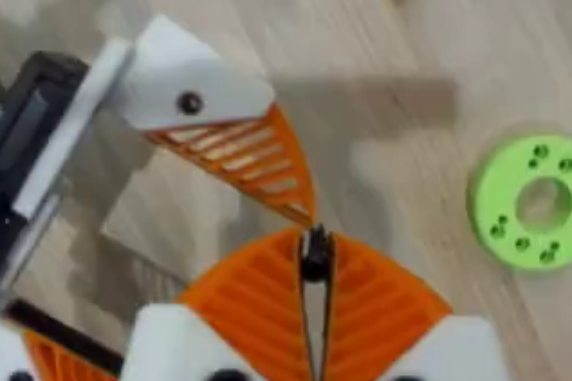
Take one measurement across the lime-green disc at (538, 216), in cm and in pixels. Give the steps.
Real span ~ 8.7 cm
Endpoints: (538, 136), (538, 269)
Span in pixels = 269 - 136 = 133 px
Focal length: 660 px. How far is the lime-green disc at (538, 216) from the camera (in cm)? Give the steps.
Distance = focal length * real span / span in pixels = 660 * 8.7 / 133 = 43.2 cm
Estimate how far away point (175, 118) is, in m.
0.243
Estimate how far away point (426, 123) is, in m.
0.430
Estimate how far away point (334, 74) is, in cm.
42.1
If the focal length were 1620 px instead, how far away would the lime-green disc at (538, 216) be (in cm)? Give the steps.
Distance = focal length * real span / span in pixels = 1620 * 8.7 / 133 = 106.0 cm
